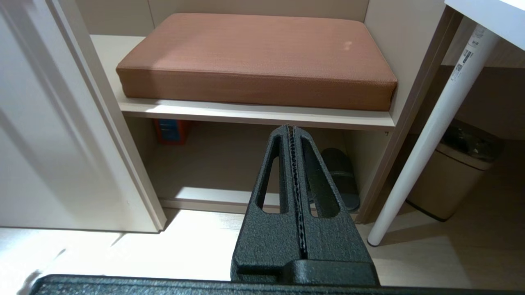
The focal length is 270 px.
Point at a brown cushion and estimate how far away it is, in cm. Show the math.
Position in the image: (305, 62)
Endpoints: (130, 52), (388, 66)
Span in the image = sqrt((388 - 130)^2 + (66 - 52)^2) = 258 px
True span ≈ 65.5 cm
Distance = focal length * true span / span in the image = 270 * 65.5 / 258 = 68.5 cm
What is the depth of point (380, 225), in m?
0.758
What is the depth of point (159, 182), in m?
0.942
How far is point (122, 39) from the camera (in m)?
0.961
